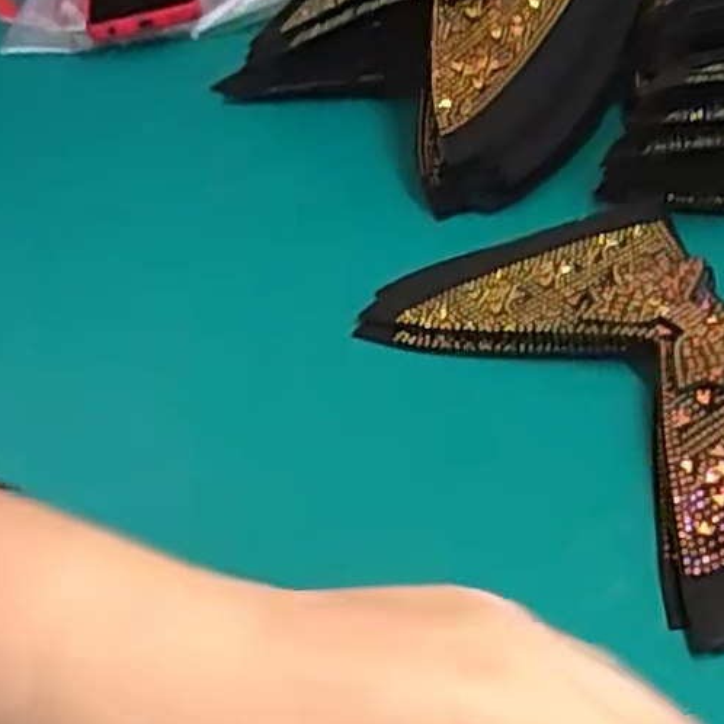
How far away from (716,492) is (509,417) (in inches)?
13.61

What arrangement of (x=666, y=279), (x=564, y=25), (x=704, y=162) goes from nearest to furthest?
(x=666, y=279) < (x=704, y=162) < (x=564, y=25)

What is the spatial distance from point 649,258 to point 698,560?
0.15 m

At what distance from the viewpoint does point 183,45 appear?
2.319ft

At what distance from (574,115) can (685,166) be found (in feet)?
0.22

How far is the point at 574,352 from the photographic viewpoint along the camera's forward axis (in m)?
0.41

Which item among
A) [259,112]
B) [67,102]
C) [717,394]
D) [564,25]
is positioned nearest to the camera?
[717,394]

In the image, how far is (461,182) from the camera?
494 mm

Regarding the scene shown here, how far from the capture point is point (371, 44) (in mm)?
579

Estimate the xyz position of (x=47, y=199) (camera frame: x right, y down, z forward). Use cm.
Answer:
(-22.7, -11.8, 73.7)

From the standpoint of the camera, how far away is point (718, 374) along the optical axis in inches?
14.67

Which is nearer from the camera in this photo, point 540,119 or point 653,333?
point 653,333

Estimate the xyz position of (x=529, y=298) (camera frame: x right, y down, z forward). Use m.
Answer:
(0.074, -0.028, 0.430)

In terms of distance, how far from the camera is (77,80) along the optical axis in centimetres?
69.6

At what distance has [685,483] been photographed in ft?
1.13

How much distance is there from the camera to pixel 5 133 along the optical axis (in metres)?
0.73

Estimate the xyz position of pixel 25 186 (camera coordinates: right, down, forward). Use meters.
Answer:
(-0.242, -0.127, 0.738)

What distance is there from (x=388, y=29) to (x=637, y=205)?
7.40 inches

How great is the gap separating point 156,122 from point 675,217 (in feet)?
1.18

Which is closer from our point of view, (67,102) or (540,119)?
(540,119)

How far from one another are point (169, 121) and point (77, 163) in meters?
0.10

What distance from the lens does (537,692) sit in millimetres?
162

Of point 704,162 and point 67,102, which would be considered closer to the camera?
point 704,162
